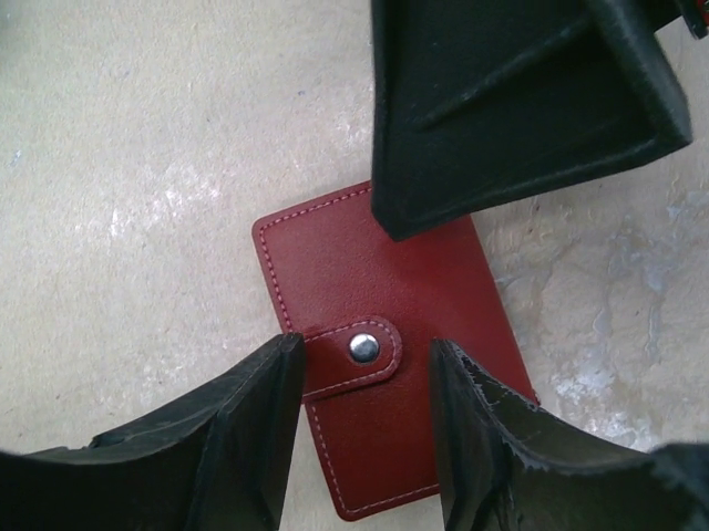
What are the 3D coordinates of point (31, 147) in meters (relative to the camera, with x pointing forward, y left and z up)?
(0.199, 0.128, 0.047)

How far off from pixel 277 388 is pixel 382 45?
0.082 metres

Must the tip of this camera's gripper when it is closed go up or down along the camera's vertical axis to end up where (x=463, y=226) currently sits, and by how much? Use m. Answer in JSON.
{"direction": "up", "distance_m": 0.039}

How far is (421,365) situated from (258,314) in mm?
68

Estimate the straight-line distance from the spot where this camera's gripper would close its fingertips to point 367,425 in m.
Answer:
0.025

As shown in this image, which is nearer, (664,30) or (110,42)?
(664,30)

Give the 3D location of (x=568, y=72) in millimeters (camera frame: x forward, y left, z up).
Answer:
(83, -39, 35)

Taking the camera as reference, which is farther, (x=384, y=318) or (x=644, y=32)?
(x=384, y=318)

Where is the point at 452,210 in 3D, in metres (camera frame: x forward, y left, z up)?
(0.113, -0.024, 0.013)

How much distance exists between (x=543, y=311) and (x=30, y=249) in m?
0.200

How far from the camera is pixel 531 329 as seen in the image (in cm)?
17.3

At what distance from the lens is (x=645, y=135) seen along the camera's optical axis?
0.245ft

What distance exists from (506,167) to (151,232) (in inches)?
5.68

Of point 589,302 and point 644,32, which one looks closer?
point 644,32

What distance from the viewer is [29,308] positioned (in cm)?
19.4

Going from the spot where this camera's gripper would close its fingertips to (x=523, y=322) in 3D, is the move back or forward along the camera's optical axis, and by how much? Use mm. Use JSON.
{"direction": "forward", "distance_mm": 25}

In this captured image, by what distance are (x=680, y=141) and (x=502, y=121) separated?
3.4cm

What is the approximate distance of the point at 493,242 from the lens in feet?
0.581

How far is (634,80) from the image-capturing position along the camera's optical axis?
70mm

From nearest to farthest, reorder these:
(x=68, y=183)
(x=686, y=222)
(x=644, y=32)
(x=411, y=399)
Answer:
1. (x=644, y=32)
2. (x=411, y=399)
3. (x=686, y=222)
4. (x=68, y=183)

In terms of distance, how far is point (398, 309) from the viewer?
0.502 feet

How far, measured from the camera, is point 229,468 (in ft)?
0.268

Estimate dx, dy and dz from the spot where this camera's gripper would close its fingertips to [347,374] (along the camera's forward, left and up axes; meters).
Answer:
(0.002, 0.006, -0.009)

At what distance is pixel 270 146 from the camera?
0.189 m

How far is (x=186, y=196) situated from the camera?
0.626 feet

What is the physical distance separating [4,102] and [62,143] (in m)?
0.030

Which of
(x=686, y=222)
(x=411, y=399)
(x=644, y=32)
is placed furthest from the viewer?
(x=686, y=222)
